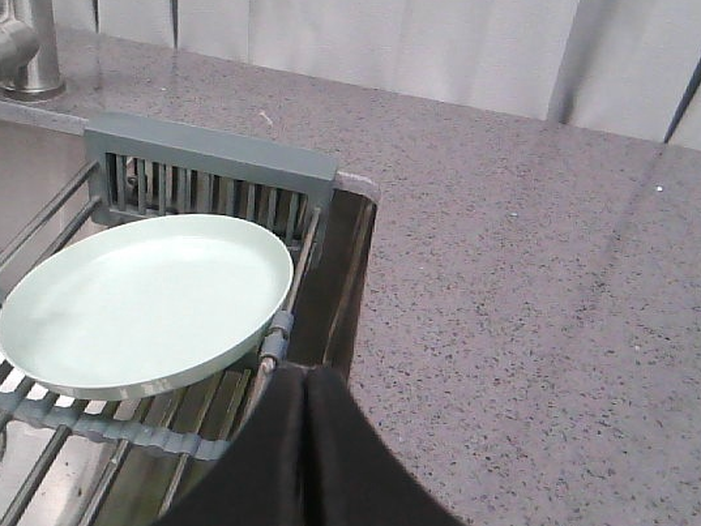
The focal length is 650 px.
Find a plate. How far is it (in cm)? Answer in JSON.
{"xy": [149, 306], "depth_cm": 42.5}
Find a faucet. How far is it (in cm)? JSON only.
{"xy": [8, 51], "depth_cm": 46.9}
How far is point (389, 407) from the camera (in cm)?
31.0
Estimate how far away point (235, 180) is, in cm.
49.0
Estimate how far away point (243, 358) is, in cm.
36.6
